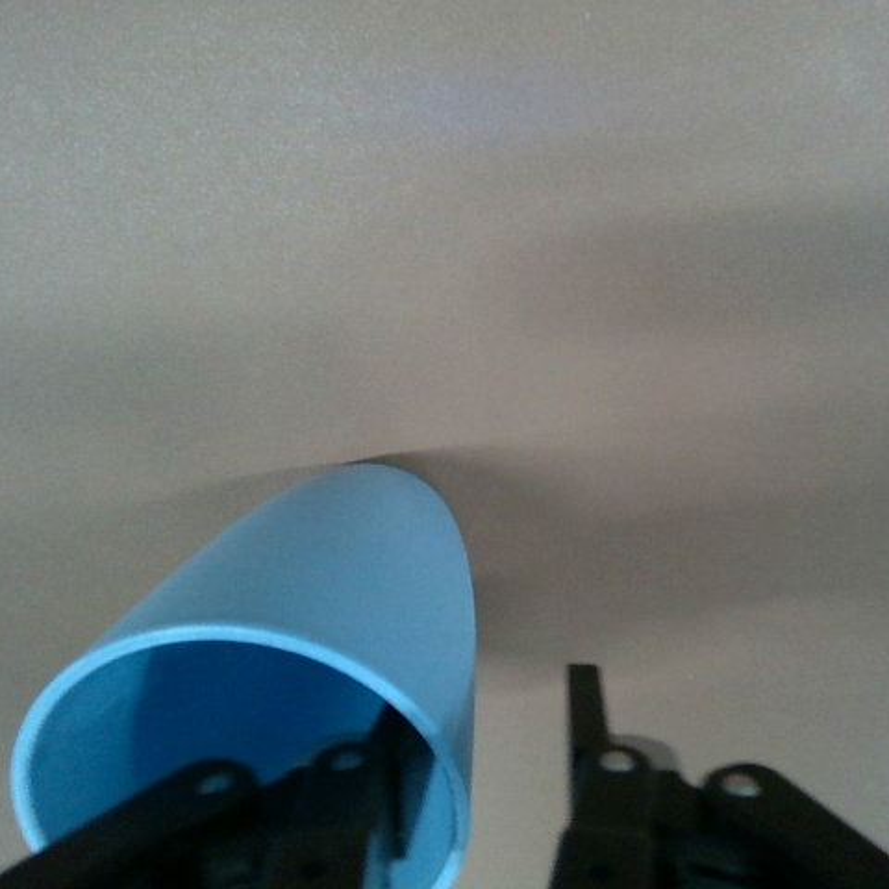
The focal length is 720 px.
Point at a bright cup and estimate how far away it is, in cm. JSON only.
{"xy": [323, 612], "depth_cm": 12.2}
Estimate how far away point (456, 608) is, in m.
0.163
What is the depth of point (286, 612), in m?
0.118
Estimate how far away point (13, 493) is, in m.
0.217
